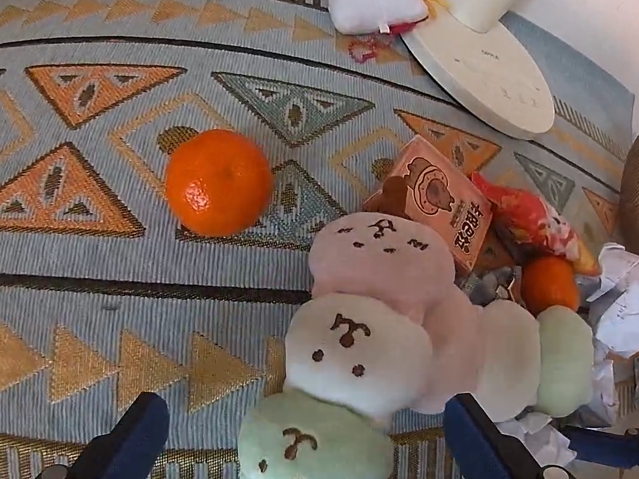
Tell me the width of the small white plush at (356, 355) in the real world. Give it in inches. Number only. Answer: 1.8
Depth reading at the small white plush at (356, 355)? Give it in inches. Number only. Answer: 4.3
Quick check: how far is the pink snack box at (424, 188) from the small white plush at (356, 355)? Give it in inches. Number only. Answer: 3.5
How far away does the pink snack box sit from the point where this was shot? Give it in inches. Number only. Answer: 6.1
